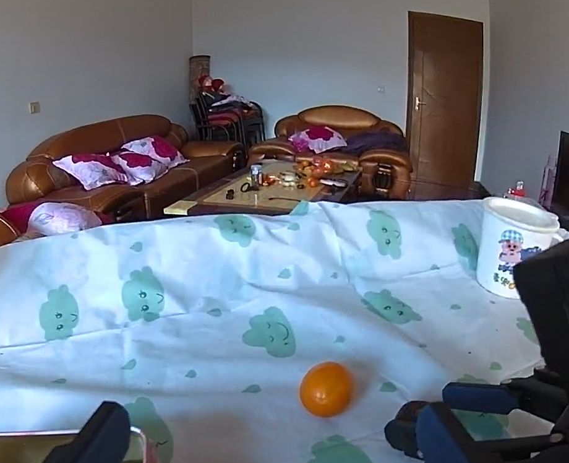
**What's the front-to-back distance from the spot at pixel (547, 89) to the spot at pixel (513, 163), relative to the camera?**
around 79 centimeters

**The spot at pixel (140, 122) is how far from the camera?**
around 324 centimeters

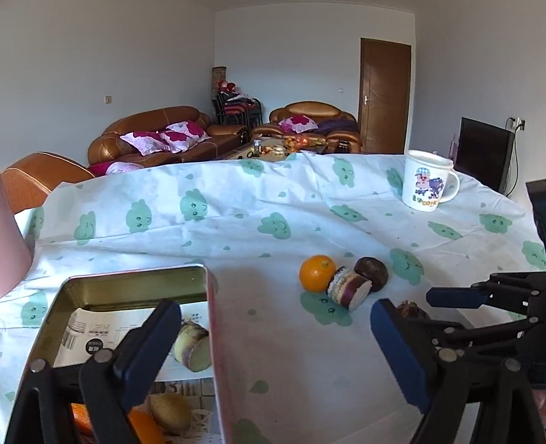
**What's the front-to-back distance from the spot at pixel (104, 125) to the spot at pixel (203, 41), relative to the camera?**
around 134 centimeters

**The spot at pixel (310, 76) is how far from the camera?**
around 386 centimeters

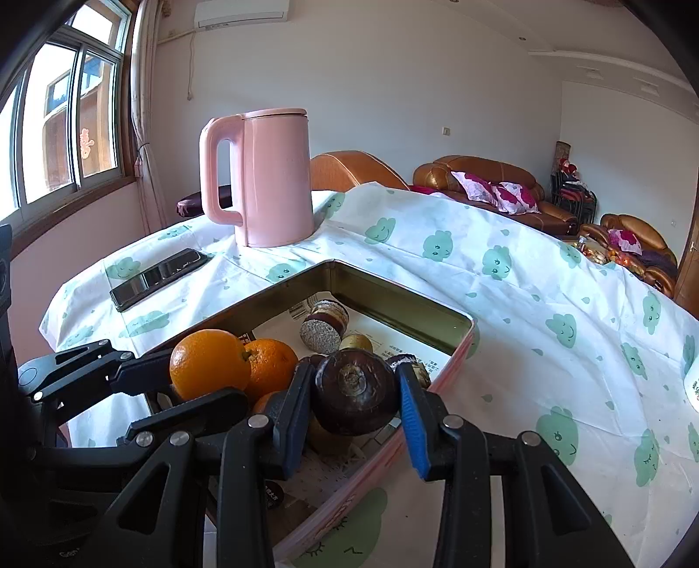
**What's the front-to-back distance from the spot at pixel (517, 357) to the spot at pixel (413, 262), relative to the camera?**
around 15 centimeters

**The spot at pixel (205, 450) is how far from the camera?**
around 6 centimeters

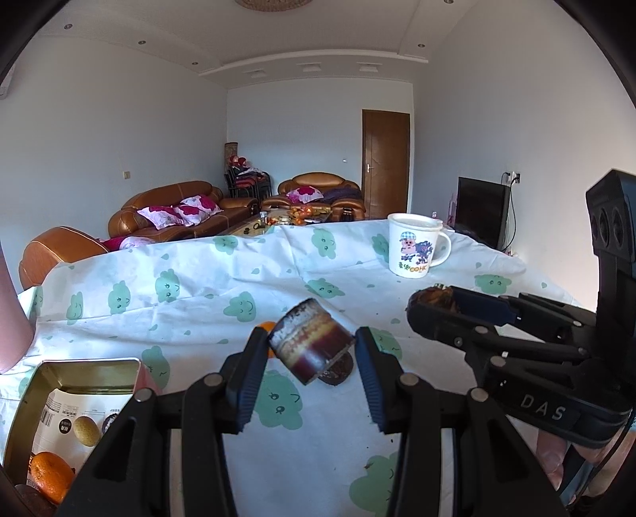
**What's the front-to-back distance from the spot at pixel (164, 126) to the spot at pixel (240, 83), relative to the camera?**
around 101 centimeters

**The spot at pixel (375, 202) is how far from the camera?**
around 420 centimeters

